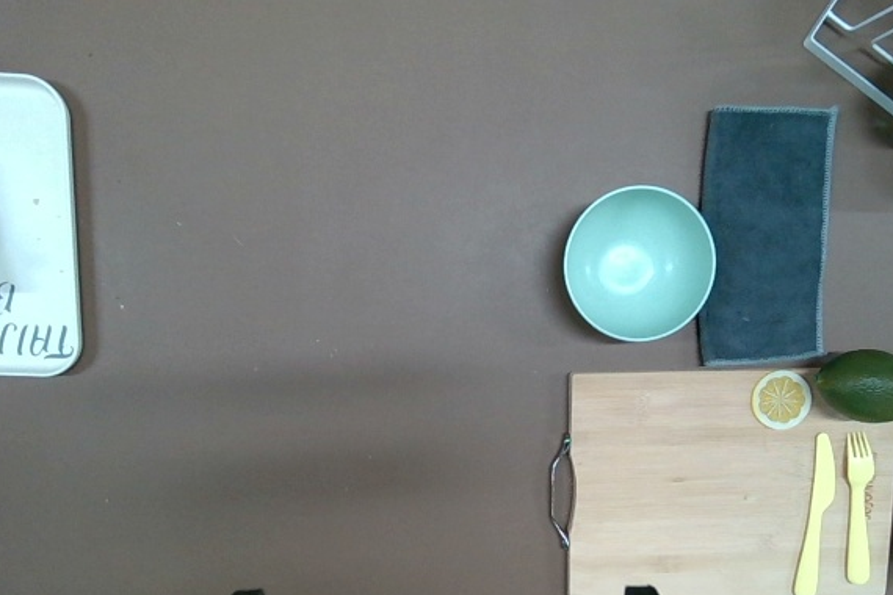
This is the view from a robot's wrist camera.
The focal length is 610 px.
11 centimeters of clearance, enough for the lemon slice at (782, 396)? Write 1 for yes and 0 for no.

1

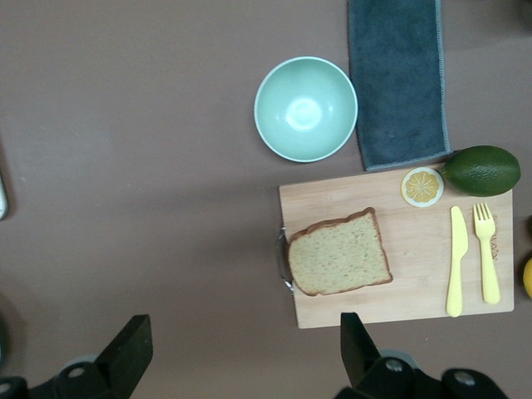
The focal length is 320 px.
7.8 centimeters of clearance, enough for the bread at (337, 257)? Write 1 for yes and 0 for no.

0

